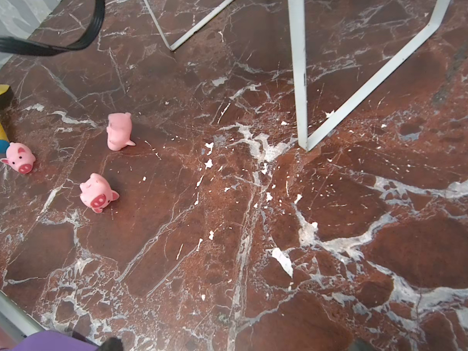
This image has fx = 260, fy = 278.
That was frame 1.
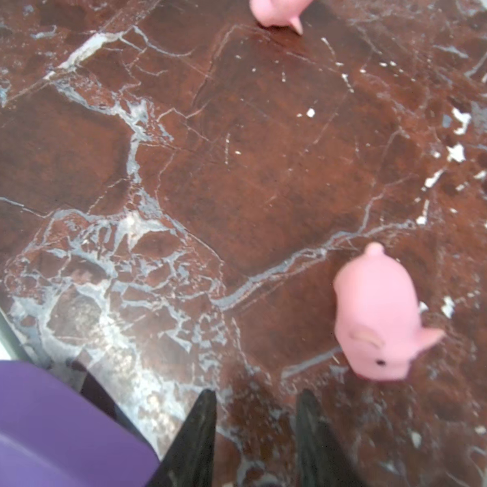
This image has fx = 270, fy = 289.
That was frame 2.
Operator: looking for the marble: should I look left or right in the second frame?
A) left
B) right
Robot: A
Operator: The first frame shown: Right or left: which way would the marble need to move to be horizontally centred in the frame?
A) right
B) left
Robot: B
